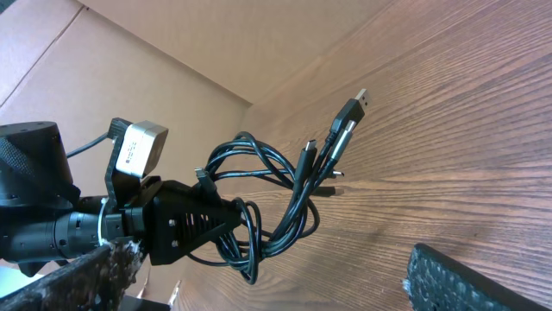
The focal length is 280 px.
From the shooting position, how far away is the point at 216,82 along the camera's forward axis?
3.420 ft

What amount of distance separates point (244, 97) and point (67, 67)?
0.580m

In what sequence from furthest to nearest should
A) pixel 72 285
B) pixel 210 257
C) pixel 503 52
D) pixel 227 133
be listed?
pixel 227 133 → pixel 210 257 → pixel 503 52 → pixel 72 285

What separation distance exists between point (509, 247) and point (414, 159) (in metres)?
0.136

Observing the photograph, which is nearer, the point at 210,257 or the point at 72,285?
the point at 72,285

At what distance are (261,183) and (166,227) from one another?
0.451 meters

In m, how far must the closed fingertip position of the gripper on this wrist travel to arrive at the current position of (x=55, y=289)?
0.059

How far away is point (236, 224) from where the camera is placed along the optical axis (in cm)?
26.8

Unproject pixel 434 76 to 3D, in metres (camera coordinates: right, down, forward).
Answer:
(0.211, -0.102, 0.366)

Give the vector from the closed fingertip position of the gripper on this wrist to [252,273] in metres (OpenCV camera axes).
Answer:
(-0.017, 0.062, 0.132)

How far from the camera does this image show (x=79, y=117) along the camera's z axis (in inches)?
34.63

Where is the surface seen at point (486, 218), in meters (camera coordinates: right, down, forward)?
(0.189, 0.057, 0.245)

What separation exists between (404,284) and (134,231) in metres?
0.262

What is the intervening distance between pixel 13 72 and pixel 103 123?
0.269 meters

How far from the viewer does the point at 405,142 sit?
14.18 inches

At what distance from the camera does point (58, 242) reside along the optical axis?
23.5 centimetres

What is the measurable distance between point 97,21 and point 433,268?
3.885ft

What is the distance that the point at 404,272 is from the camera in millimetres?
287

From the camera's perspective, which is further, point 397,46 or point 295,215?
point 397,46

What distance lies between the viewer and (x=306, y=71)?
765mm

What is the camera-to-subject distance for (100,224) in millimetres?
234

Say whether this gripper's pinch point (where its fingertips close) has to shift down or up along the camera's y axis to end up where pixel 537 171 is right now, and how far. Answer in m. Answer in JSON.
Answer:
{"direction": "up", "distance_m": 0.020}

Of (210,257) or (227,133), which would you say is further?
(227,133)

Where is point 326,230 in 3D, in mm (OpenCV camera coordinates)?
(79, 114, 418)

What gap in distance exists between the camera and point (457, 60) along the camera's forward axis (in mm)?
345

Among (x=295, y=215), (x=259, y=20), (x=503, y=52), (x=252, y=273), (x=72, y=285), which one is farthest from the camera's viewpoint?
(x=259, y=20)

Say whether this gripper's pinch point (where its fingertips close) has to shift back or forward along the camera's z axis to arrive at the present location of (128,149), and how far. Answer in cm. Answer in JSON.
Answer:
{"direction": "forward", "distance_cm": 13.2}
